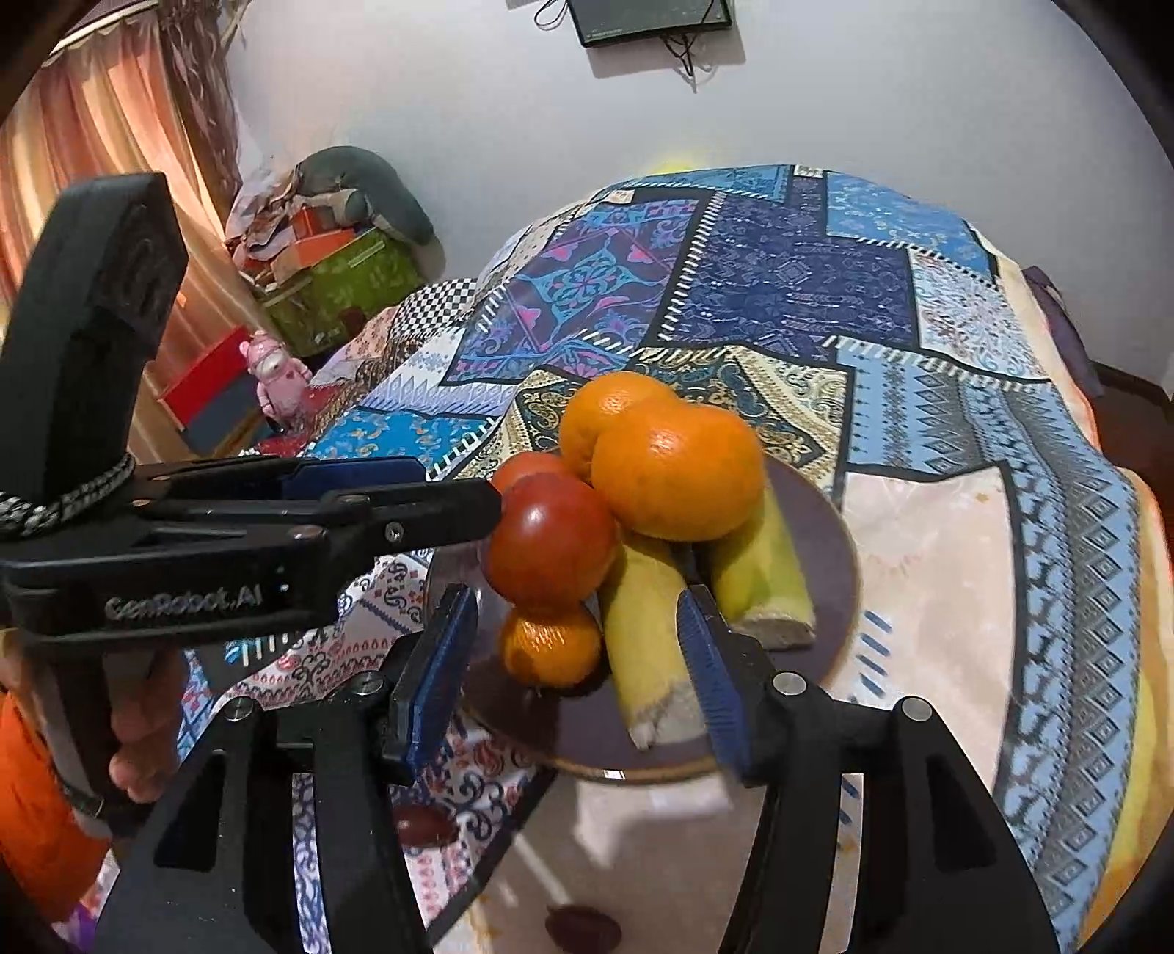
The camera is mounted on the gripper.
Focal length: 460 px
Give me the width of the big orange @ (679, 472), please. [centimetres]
About 6.2 centimetres
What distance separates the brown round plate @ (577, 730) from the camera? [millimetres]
About 144 millimetres
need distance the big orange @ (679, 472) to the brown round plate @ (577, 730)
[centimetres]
About 9.6 centimetres
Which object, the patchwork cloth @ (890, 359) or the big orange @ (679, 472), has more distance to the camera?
The patchwork cloth
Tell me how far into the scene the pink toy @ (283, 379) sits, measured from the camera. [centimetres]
About 80.8 centimetres
